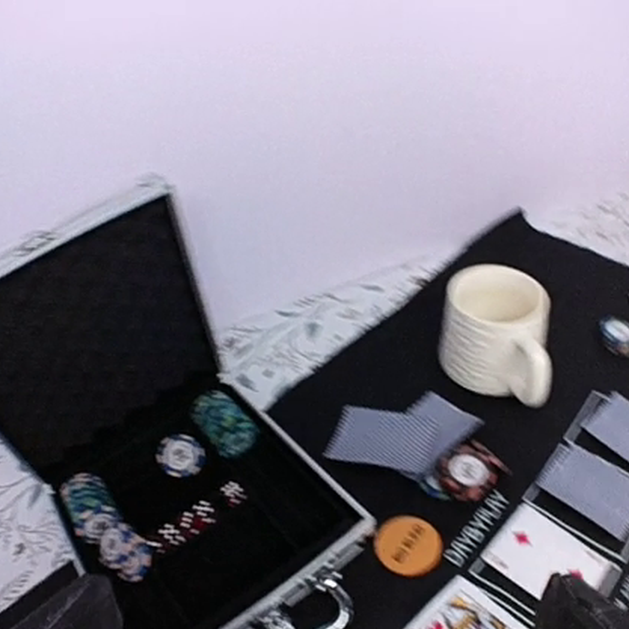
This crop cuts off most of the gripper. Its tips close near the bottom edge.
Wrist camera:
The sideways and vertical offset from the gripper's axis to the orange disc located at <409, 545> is 6.1 cm right and 20.3 cm down.
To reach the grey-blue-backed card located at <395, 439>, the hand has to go right.
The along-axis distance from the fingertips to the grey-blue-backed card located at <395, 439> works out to 30.0 cm.
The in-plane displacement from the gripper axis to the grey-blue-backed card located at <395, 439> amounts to 5.8 cm right and 17.1 cm down.
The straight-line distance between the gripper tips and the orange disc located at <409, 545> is 29.5 cm.
